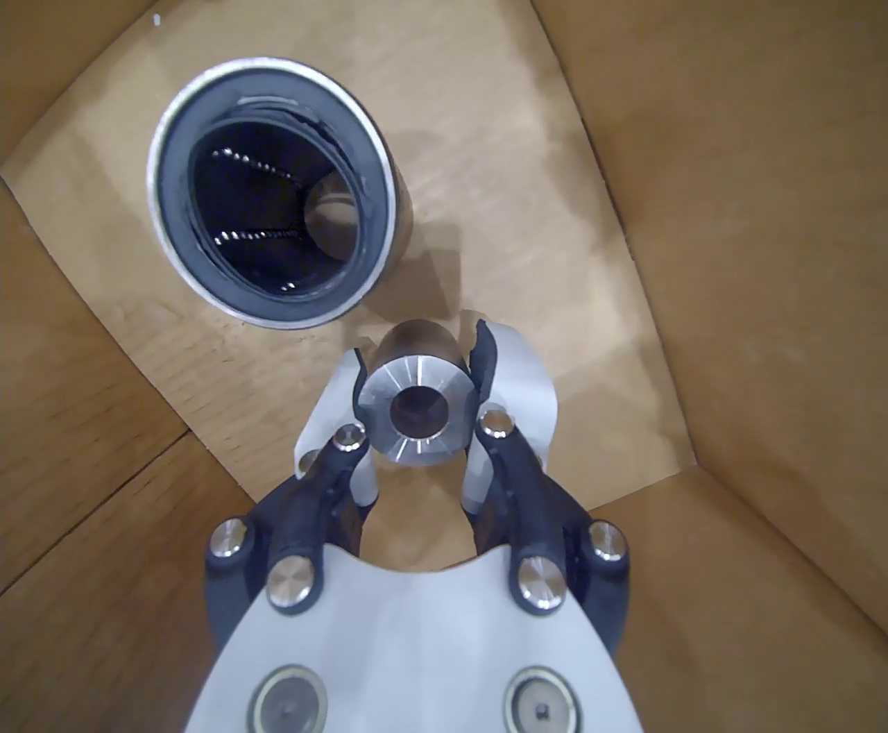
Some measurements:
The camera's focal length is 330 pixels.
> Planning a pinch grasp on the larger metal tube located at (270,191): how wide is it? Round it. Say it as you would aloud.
Five centimetres
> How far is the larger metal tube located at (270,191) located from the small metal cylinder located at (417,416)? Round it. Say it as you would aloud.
Eight centimetres
